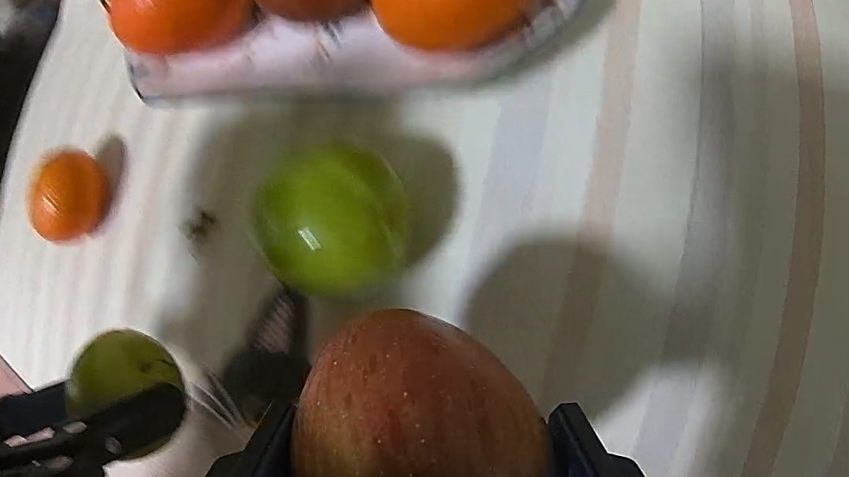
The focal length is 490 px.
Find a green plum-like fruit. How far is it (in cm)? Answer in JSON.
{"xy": [333, 209], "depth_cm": 14.6}
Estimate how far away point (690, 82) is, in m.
0.15
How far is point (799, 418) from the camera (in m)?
0.13
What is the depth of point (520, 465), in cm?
8.8
